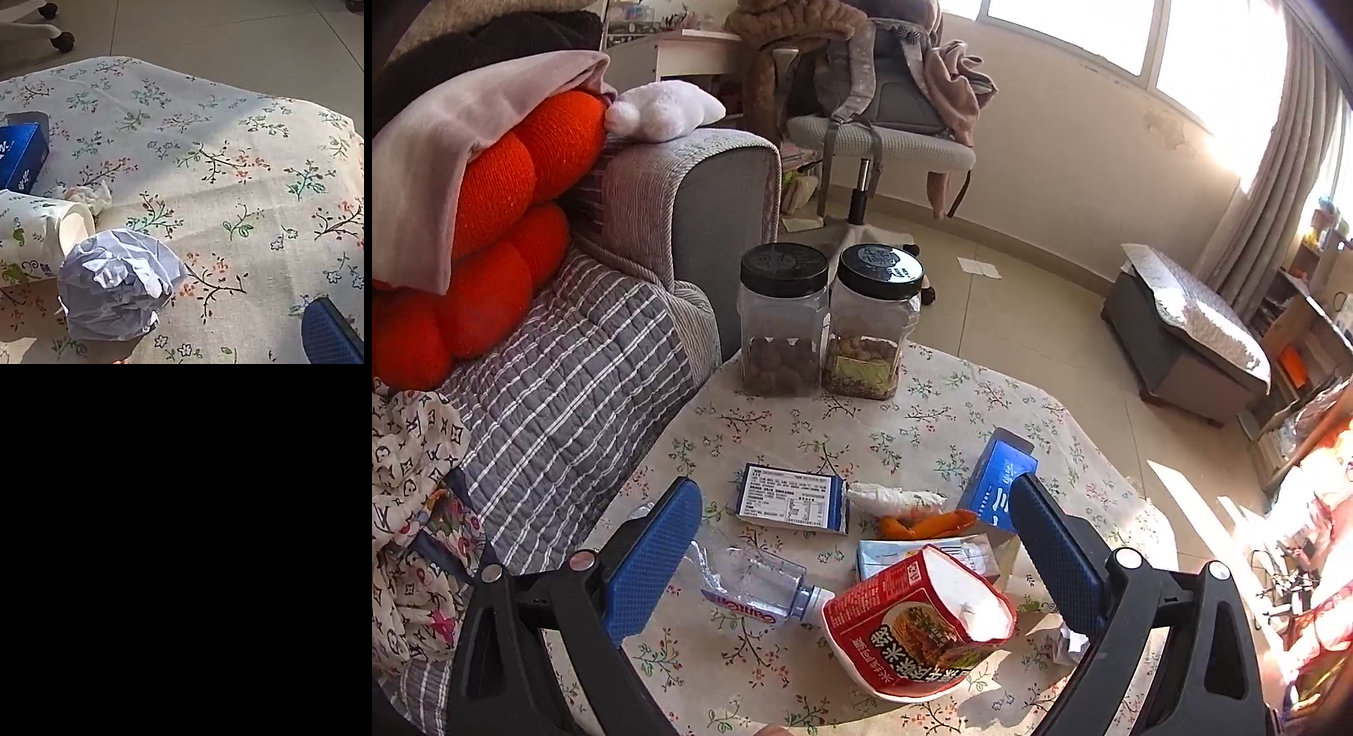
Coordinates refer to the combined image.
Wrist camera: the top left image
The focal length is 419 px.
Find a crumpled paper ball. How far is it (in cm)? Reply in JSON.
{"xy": [118, 280], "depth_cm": 21.3}
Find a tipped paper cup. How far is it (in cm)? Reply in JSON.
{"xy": [30, 240], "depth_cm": 28.8}
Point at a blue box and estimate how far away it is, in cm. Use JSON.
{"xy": [3, 162], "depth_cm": 37.2}
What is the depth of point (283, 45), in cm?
90.9
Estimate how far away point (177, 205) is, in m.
0.33
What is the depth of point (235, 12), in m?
1.07
